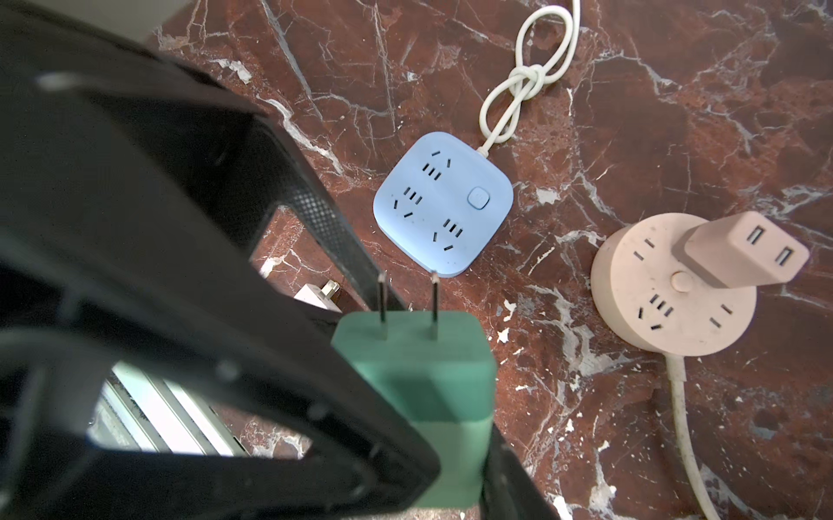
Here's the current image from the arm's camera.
Operator: Answer down or up: on screen, which way is the blue power strip at <444, 209> from the round pink strip at <671, 293>?
Robot: up
Operator: Given a 7 in finger opening, is the blue power strip at <444, 209> narrow enough?
Robot: Yes
Operator: To put the blue power strip at <444, 209> where the round pink strip at <671, 293> is, should it go right or left in the photo?
Robot: right
